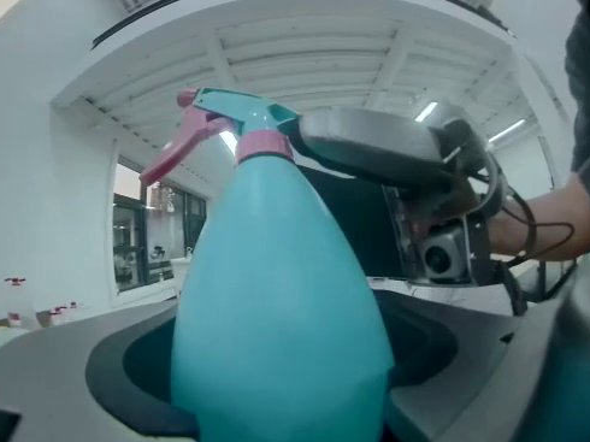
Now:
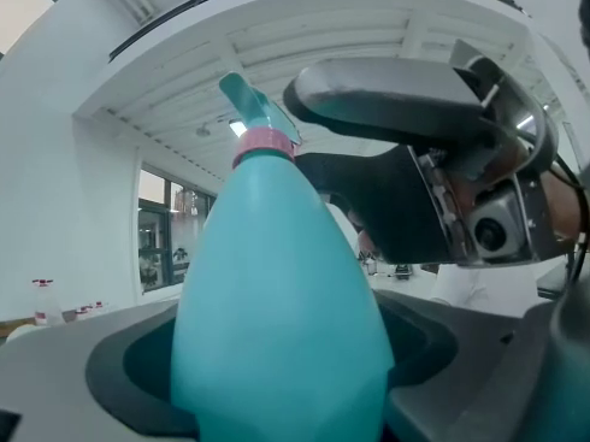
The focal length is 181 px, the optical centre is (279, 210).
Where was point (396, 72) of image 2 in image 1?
moved
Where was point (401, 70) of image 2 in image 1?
moved
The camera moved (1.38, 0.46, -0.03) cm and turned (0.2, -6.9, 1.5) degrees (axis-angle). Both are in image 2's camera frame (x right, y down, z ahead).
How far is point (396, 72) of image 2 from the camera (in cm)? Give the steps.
Same point in image 1: it moved, so can't triangulate
Estimated depth ≈ 5.1 cm
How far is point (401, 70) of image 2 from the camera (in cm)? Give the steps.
Same point in image 1: it moved, so can't triangulate
Estimated depth ≈ 5.0 cm
